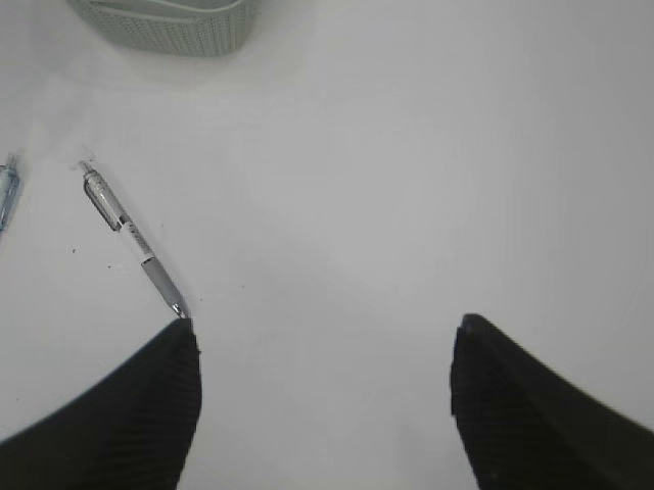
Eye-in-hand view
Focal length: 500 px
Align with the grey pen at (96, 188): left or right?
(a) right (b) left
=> b
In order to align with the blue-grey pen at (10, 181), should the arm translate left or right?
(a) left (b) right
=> a
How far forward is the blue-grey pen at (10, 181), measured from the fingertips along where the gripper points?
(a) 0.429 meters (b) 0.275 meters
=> b
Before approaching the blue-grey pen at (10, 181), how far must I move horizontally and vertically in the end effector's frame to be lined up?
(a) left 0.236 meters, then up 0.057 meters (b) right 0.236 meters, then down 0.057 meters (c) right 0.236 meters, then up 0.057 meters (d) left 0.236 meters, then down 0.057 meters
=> d
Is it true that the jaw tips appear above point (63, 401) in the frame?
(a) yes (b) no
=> a
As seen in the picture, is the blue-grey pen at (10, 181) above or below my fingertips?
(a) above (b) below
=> a
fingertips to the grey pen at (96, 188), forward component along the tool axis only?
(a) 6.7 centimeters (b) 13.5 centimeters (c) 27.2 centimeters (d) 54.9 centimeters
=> c
